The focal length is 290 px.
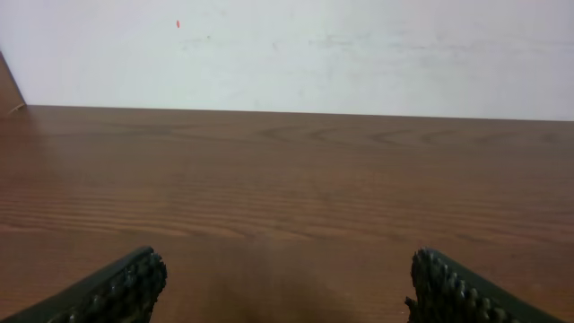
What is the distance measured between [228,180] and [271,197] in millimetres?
72

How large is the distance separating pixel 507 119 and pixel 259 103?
0.528 m

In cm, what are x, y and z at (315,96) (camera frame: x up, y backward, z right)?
(13.4, -59.6, 5.3)

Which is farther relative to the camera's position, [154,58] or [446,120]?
[446,120]

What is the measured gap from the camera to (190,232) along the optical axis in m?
0.323

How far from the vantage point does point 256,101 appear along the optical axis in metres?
0.604

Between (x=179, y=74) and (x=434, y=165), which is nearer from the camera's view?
(x=434, y=165)

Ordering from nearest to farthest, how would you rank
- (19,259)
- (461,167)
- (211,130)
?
1. (19,259)
2. (461,167)
3. (211,130)

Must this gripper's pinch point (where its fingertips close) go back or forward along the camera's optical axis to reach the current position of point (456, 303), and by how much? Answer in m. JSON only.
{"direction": "back", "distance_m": 0.022}

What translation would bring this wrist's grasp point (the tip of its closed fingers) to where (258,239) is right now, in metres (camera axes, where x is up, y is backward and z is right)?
(-0.051, -0.224, -0.032)

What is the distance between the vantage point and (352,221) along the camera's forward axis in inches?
13.62

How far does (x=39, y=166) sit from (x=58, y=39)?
271 millimetres

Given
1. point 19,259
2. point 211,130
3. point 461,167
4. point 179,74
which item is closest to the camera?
point 19,259

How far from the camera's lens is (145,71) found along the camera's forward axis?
0.571 meters

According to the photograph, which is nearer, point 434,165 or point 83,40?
point 434,165

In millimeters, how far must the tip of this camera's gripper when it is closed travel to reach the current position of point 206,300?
198

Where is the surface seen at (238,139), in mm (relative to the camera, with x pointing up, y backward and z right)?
(39, -510, -89)

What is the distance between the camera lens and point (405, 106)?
0.607 metres

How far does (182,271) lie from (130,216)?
112 millimetres

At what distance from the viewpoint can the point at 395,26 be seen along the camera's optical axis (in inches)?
20.76

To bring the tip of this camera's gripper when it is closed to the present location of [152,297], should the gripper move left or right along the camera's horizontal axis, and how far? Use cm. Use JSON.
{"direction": "left", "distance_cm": 4.0}

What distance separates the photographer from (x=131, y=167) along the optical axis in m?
0.428

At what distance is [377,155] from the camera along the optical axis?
476 mm

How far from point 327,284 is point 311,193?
138mm

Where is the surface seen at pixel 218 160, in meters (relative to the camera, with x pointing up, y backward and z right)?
(0.003, -0.451, -0.109)

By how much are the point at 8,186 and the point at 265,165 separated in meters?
0.345

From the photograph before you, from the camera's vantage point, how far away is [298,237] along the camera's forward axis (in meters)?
0.322
